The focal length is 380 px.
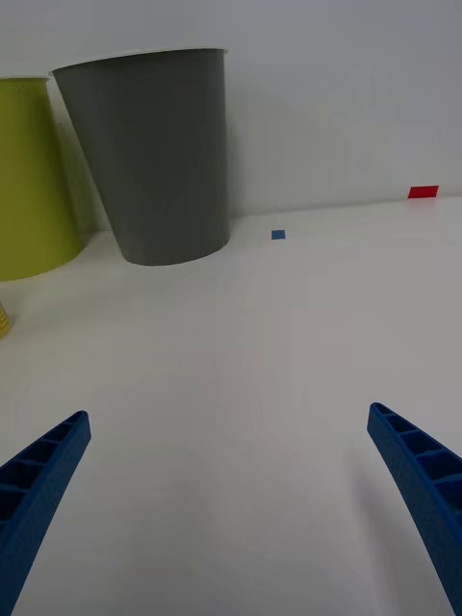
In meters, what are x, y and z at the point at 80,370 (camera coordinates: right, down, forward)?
(-0.125, 0.051, 0.315)

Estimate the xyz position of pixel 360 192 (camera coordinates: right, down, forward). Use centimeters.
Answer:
(21.3, -19.1, 61.3)

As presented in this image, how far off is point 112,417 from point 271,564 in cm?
14.4

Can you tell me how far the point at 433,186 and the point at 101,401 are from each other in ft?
1.96

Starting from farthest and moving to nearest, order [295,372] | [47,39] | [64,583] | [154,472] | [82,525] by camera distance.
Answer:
[47,39] > [295,372] > [154,472] > [82,525] > [64,583]

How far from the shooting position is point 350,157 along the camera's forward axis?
1.917 feet

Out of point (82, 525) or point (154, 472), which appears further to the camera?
point (154, 472)

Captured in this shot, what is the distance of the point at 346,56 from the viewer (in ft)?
1.68

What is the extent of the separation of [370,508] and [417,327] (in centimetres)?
17.3

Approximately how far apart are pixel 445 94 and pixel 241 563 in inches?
24.94

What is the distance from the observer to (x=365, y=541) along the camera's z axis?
17.6cm

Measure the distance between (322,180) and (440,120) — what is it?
7.27 inches

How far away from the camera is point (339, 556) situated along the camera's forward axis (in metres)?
0.17

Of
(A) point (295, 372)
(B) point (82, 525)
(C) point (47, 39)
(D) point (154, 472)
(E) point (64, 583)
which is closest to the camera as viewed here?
(E) point (64, 583)

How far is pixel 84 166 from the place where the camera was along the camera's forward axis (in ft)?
1.92

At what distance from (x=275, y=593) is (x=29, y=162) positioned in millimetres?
497

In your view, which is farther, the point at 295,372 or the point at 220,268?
the point at 220,268

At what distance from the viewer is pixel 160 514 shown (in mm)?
198

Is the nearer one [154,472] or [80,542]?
[80,542]

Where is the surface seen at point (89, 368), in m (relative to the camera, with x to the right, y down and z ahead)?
(-0.117, 0.050, 0.316)

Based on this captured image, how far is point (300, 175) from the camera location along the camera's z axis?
0.60 m

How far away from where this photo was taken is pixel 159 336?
347mm

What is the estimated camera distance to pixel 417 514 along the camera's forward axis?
10.6cm
